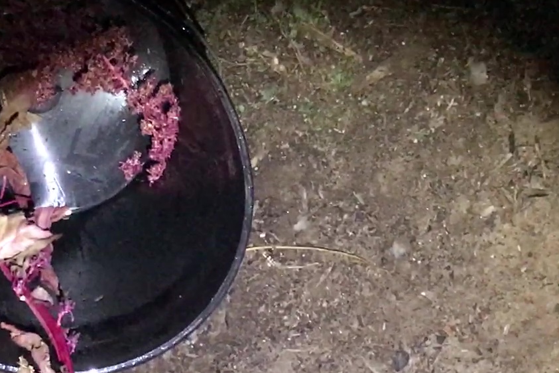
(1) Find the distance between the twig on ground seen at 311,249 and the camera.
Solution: 81 centimeters
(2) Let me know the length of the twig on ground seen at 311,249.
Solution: 10 centimeters
